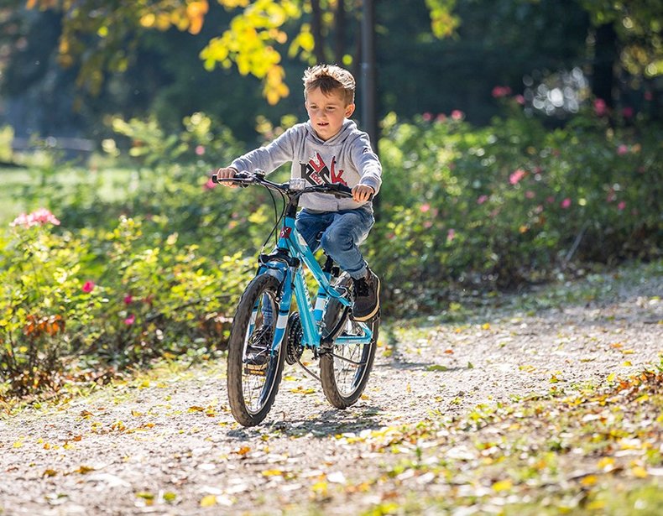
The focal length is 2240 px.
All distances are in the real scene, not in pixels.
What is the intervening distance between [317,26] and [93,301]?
10.4 m

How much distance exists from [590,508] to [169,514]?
6.06ft

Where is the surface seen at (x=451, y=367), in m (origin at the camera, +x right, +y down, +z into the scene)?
(0.82, 0.75, 15.20)

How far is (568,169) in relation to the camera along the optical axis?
24694 millimetres

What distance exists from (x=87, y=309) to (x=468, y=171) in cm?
1136

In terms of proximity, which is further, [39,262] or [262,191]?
[262,191]

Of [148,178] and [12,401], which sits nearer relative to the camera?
[12,401]

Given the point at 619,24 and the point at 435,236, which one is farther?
the point at 619,24

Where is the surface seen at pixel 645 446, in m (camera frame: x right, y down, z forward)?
(1.22, 0.74, 8.71)

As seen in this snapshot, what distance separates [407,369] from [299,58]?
2058 inches

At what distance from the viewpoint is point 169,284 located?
17.4m

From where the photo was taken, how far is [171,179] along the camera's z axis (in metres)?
28.6

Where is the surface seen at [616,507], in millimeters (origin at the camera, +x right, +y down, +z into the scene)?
(951, 832, 7468)

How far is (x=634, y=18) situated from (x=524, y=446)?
94.7ft

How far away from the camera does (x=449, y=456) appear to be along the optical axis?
9354 mm

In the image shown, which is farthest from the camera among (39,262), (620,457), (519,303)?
(519,303)

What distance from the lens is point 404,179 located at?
26522 mm

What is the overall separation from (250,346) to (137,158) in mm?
26399

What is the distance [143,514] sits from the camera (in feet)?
28.7

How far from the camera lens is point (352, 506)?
8287 mm

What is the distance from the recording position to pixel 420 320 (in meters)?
19.1

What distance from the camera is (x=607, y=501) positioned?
7594mm

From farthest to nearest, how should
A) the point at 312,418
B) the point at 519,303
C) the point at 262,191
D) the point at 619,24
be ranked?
the point at 619,24
the point at 262,191
the point at 519,303
the point at 312,418
